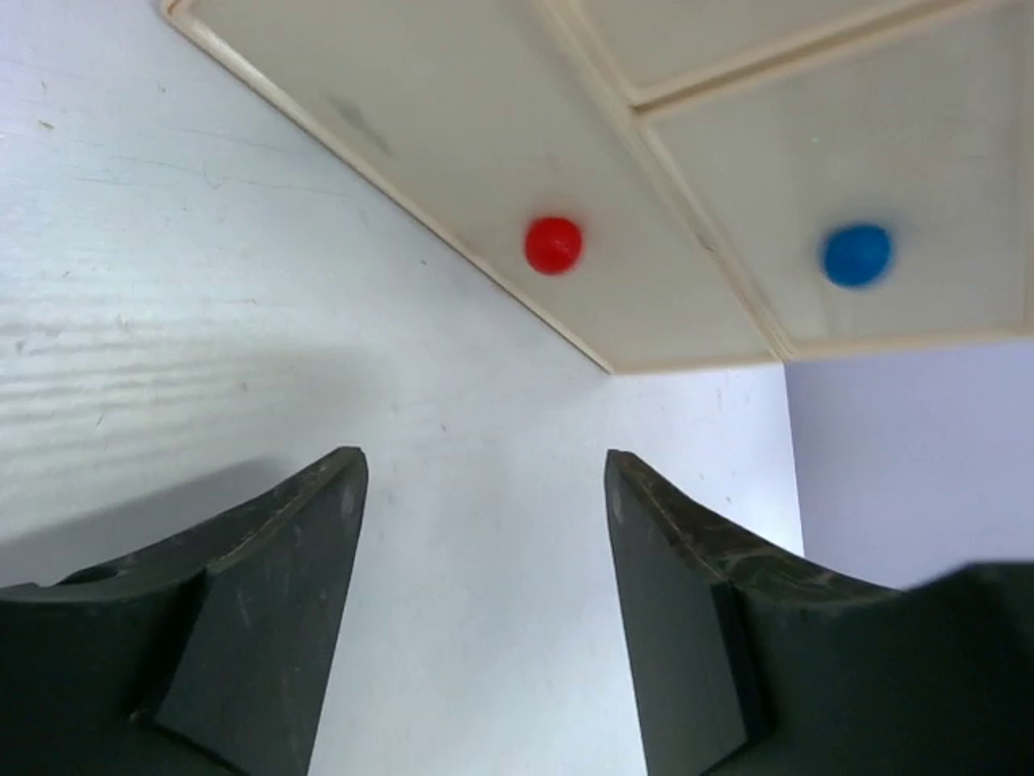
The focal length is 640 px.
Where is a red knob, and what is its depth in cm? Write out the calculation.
Pixel: (553, 243)
Edge pixels: (524, 245), (584, 245)
Apparent size = 584 - 524 = 60 px
True size ≈ 1.9 cm
Depth = focal length · true size / apparent size = 640 · 1.9 / 60 = 20.3 cm
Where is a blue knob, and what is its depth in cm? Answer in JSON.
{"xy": [855, 253], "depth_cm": 18.0}
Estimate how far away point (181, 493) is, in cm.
14.6
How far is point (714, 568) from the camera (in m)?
0.079
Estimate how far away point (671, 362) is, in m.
0.288
